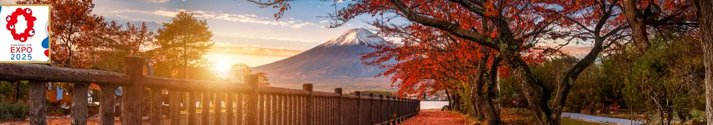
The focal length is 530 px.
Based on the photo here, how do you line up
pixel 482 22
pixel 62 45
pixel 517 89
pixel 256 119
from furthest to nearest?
pixel 517 89
pixel 62 45
pixel 482 22
pixel 256 119

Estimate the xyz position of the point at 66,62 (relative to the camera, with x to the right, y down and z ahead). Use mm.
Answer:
(-12866, 15, 23494)

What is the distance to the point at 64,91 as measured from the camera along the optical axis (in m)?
25.0

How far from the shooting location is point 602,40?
32.8 feet

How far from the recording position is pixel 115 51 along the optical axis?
30183 mm

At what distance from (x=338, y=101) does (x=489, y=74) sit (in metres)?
6.03

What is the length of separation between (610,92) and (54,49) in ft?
89.8

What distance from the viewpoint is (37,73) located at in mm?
2876

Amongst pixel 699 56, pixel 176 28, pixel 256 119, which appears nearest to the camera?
pixel 256 119

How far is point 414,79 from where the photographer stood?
25.0 meters

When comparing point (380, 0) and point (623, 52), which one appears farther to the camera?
point (623, 52)

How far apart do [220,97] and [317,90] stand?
3.26 m

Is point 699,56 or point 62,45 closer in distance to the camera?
point 699,56

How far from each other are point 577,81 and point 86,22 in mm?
23707

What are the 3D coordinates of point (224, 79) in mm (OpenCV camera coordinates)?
(-9711, 1227, 39070)

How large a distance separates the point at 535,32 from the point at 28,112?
51.9 ft

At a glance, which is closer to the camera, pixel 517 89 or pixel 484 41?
pixel 484 41

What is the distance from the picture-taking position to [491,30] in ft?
44.6

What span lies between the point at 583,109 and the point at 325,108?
25372 millimetres

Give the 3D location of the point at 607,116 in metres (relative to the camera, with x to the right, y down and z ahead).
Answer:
(11.76, 2.52, 24.79)

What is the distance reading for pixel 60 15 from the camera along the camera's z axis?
78.2 ft

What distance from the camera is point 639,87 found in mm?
12331

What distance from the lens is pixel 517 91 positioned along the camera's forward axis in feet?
107
